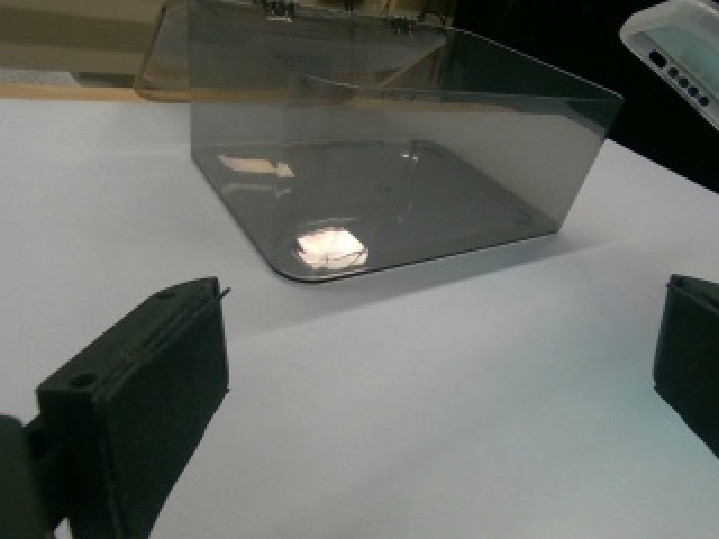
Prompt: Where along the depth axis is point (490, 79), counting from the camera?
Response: 38 cm.

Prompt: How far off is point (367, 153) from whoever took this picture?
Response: 21 cm.

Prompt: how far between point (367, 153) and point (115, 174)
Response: 17 cm.

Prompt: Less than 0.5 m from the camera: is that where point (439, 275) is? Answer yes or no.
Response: Yes.

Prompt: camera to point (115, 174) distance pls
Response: 30 cm.

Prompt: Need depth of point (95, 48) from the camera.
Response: 126 cm.

